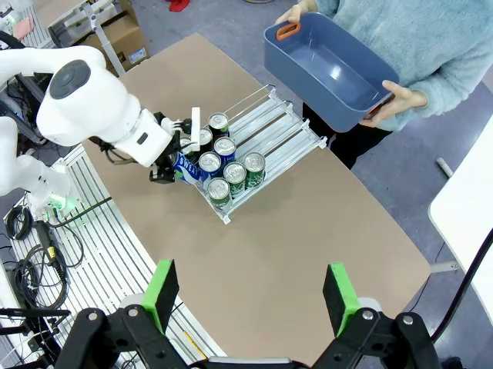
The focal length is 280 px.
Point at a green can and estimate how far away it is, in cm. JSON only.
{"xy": [218, 190], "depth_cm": 61.6}
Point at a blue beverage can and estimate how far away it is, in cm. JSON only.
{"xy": [187, 172], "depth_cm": 63.5}
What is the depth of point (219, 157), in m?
0.651
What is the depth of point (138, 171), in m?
0.783
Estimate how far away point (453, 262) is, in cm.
84.3
